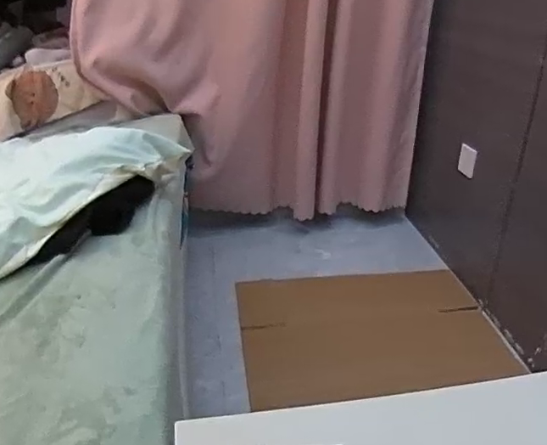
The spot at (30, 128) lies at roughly 169 centimetres from the camera.
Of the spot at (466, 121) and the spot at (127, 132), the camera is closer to the spot at (127, 132).
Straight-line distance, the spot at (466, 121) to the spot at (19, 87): 147 centimetres.
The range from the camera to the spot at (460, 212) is 154 centimetres.
